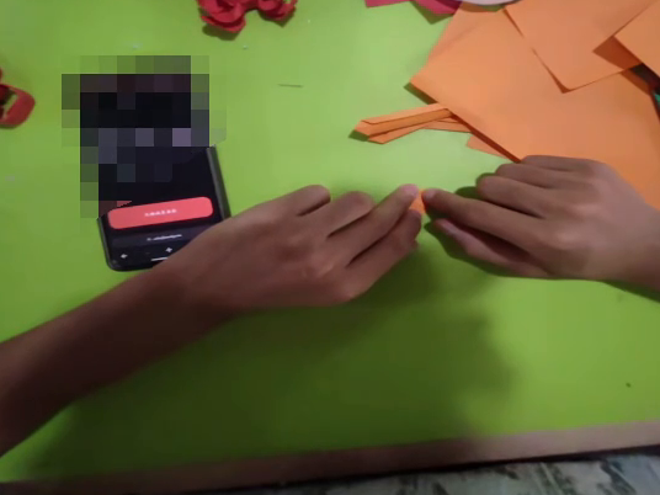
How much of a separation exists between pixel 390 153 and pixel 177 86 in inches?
5.77

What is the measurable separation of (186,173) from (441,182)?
0.535 feet

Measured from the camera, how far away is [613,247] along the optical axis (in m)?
0.18

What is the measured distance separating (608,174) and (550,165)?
1.16 inches

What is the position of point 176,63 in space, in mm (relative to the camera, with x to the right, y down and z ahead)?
(-98, -154, 232)

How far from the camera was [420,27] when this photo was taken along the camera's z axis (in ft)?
0.71

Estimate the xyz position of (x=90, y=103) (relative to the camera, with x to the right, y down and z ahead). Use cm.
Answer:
(-15.2, -12.3, 24.9)

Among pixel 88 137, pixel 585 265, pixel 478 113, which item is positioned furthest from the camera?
pixel 88 137

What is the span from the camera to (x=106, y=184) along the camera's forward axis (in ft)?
0.86

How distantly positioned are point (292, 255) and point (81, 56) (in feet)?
0.74

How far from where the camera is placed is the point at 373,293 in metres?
0.26

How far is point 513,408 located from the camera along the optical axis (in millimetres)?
276

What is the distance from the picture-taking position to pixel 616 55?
20.2 centimetres

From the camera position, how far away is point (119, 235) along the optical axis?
27.2cm

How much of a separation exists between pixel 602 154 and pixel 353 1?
215mm

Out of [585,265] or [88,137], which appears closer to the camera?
[585,265]

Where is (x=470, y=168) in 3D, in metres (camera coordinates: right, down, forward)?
(0.092, -0.068, 0.238)

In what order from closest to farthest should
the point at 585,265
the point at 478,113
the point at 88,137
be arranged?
1. the point at 585,265
2. the point at 478,113
3. the point at 88,137

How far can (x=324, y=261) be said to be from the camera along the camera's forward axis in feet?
0.62

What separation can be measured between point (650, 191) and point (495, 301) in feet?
0.47

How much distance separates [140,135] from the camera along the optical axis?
0.25 metres

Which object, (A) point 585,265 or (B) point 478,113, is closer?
(A) point 585,265
